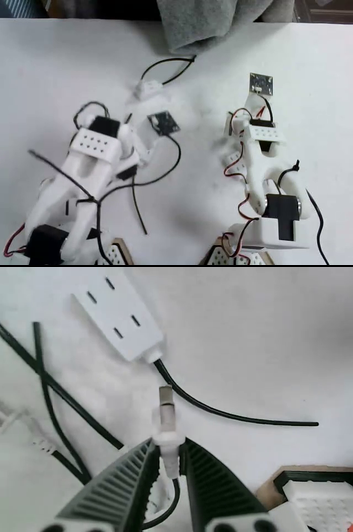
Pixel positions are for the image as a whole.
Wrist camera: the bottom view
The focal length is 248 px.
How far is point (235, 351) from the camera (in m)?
0.16
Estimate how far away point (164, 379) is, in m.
0.17
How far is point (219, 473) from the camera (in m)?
0.10
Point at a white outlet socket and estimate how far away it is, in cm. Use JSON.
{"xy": [118, 314], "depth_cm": 13.6}
